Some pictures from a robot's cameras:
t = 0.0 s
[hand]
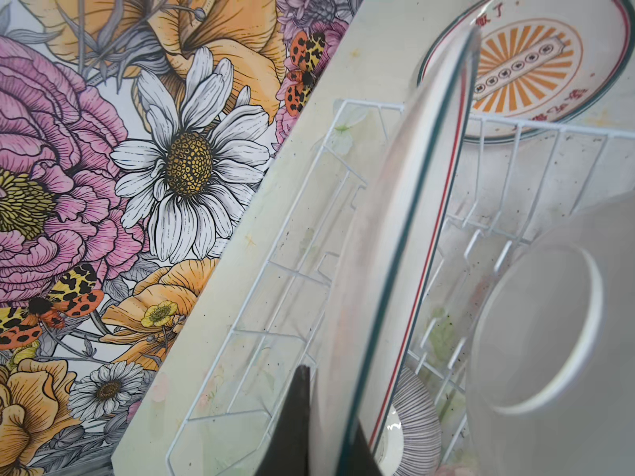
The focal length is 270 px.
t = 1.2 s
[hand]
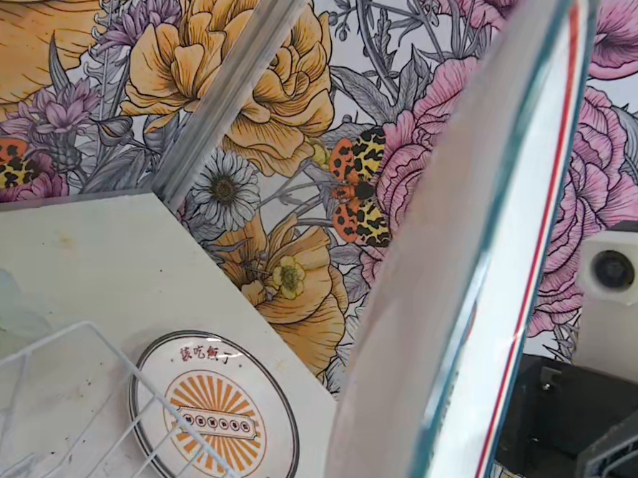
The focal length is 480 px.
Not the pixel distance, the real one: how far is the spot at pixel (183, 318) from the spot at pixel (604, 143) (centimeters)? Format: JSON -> {"answer_cm": 54.2}
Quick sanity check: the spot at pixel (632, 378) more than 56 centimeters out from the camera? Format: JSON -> {"answer": false}
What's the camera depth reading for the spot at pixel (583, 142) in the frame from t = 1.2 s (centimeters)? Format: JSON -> {"answer_cm": 58.8}
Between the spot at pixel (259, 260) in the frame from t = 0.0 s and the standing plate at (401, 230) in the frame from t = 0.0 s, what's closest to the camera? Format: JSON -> {"answer": "standing plate at (401, 230) in the frame from t = 0.0 s"}
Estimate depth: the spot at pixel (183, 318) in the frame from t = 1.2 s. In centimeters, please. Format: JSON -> {"answer_cm": 59.8}
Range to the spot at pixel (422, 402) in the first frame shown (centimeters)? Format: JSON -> {"answer_cm": 25.1}
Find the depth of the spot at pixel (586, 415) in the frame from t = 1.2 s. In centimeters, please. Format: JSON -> {"answer_cm": 26.0}
